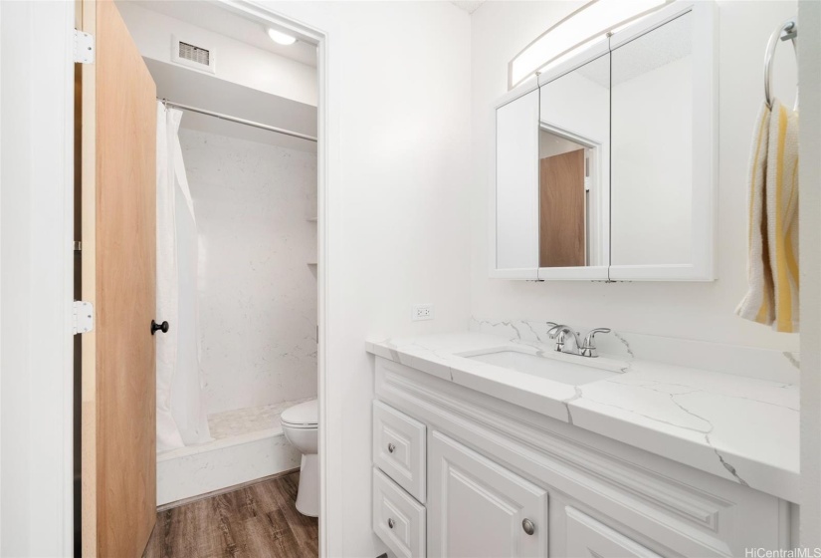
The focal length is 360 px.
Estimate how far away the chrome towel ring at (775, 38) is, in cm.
62.9
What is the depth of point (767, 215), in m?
0.608
